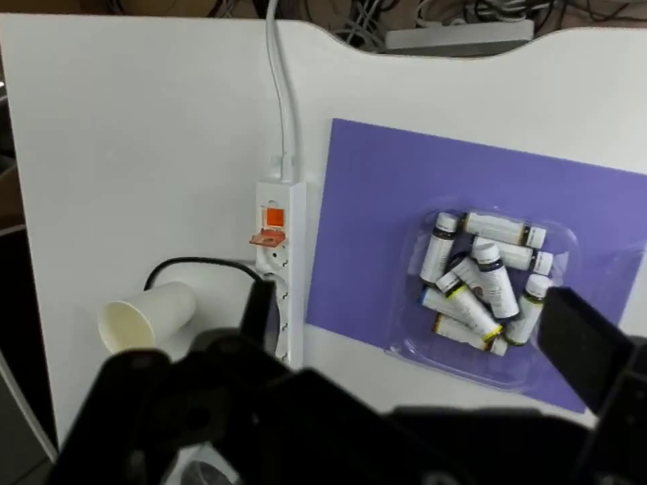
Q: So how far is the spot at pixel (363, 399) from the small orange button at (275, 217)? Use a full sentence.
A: The real-world distance between the spot at pixel (363, 399) and the small orange button at (275, 217) is approximately 263mm.
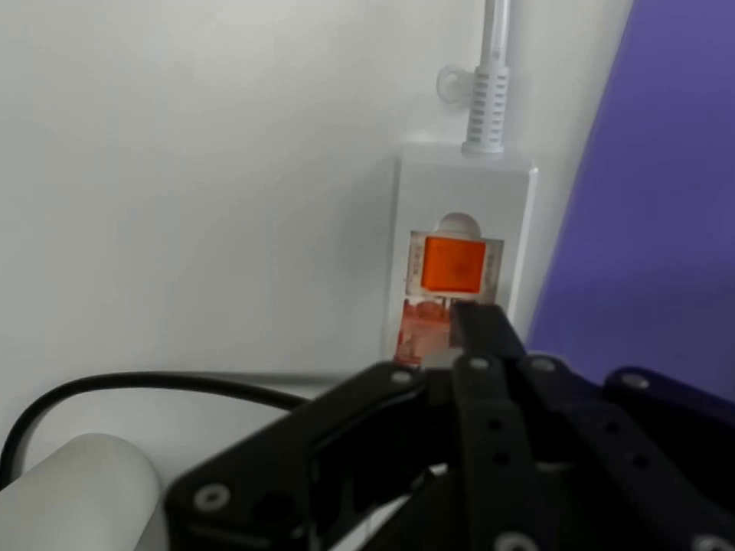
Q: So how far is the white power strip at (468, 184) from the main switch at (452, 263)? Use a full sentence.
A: The real-world distance between the white power strip at (468, 184) and the main switch at (452, 263) is approximately 30mm.
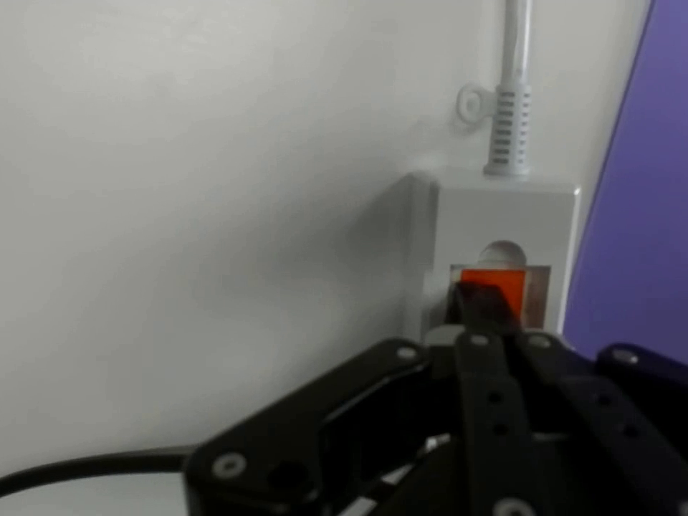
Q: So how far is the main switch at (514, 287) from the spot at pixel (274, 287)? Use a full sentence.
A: The real-world distance between the main switch at (514, 287) and the spot at pixel (274, 287) is approximately 90mm.
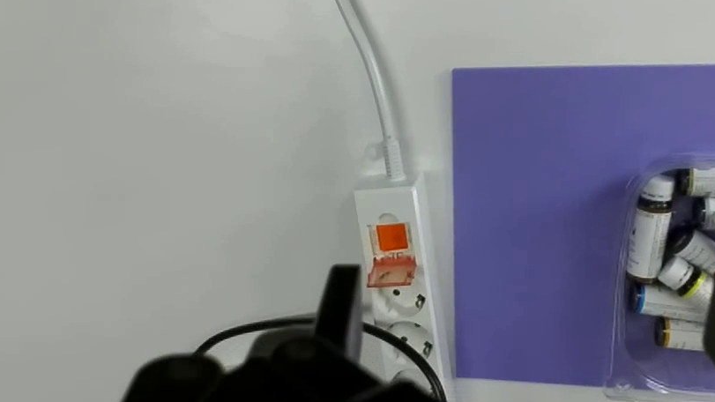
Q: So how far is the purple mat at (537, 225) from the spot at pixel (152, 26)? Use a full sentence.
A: The real-world distance between the purple mat at (537, 225) and the spot at pixel (152, 26) is approximately 325mm.
